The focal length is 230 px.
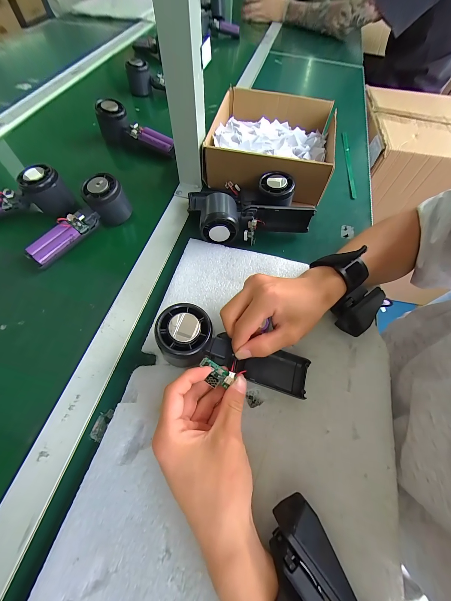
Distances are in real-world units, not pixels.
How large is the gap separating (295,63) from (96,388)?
1.086 m

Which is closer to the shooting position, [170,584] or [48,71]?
[170,584]

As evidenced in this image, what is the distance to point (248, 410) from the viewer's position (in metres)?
0.245

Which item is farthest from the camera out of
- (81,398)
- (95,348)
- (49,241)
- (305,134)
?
(305,134)

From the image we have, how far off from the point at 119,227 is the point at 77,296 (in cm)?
13.7

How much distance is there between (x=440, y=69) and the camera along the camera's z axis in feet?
2.814

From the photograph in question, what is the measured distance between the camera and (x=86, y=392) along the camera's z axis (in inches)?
10.10

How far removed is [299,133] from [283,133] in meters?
0.043

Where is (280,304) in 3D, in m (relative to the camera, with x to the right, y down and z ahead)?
(0.049, 0.003, 0.210)

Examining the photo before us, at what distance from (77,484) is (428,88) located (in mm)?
1495

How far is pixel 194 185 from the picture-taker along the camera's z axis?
1.355 feet

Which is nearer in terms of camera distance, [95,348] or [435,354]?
[435,354]

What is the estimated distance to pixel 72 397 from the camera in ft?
0.829

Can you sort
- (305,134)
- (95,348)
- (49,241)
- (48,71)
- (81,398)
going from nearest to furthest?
(81,398) → (95,348) → (49,241) → (305,134) → (48,71)

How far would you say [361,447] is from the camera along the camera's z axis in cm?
23.3

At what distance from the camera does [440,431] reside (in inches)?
7.82

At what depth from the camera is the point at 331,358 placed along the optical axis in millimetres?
275

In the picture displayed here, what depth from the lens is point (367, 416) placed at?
247 mm

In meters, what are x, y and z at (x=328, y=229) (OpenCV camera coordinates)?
(0.170, -0.118, 0.388)

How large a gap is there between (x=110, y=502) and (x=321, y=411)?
0.215 metres

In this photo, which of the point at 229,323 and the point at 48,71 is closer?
the point at 229,323

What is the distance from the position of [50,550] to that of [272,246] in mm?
397

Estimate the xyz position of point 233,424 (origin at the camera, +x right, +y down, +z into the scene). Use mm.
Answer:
(7, 98, 186)
